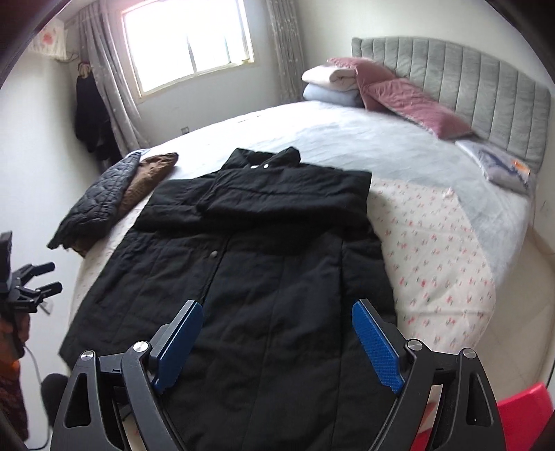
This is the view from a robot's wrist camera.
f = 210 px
The camera is separated from the surface at 365,205 by 38.9 centimetres.
The surface at 249,165 has a depth from the camera of 57.6 centimetres.
The z-distance from the camera to the surface at 380,395 is 18.4 centimetres.
The z-distance from the camera to the surface at 127,217 is 56.3 centimetres.
In camera coordinates, the surface at 267,237 has a depth of 39.1 centimetres.
When the surface at 316,74 and the surface at 170,224 are compared by camera distance, the farther is the surface at 316,74.
